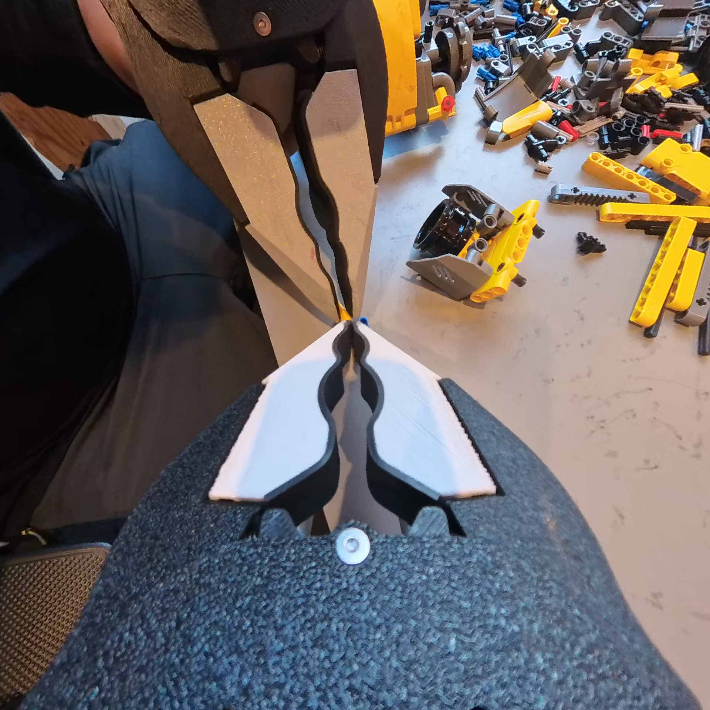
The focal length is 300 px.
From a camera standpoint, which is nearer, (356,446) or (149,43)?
(149,43)

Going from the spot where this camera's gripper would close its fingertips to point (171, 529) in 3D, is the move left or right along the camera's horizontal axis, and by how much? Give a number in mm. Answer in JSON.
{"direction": "left", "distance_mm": 35}

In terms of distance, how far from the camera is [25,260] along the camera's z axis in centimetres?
23.4

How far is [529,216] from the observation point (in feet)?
0.514

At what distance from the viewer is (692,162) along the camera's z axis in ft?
0.605

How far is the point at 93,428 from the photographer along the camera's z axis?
10.50 inches

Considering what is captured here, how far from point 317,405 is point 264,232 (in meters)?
0.082

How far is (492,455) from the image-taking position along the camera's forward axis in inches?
2.85

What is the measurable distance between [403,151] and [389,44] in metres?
0.059

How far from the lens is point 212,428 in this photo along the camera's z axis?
0.079 metres

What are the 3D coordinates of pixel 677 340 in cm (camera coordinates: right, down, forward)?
(17.7, -0.8, 16.3)

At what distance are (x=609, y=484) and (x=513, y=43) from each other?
31.1 centimetres

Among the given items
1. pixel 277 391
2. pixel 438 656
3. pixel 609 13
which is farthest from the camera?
pixel 609 13

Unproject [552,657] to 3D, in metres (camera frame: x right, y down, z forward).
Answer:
(0.027, 0.041, 0.040)

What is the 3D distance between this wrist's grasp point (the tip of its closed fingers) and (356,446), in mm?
64

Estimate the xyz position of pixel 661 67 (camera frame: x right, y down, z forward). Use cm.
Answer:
(22.0, -20.6, 21.4)

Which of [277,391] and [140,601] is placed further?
[277,391]

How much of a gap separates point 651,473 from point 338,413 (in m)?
0.159

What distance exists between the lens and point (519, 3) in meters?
0.240

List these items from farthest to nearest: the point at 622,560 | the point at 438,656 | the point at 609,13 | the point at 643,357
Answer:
1. the point at 609,13
2. the point at 643,357
3. the point at 622,560
4. the point at 438,656

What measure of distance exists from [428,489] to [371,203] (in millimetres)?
122

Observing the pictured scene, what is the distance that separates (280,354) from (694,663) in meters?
0.235

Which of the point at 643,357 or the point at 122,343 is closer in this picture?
the point at 643,357

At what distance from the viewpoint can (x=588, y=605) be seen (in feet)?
0.158

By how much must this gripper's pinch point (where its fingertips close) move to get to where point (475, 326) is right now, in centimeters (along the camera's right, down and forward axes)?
(7.1, -0.3, 2.2)

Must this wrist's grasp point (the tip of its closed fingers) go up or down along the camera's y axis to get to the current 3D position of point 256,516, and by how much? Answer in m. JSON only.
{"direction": "down", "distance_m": 0.046}

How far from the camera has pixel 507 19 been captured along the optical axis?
9.20 inches
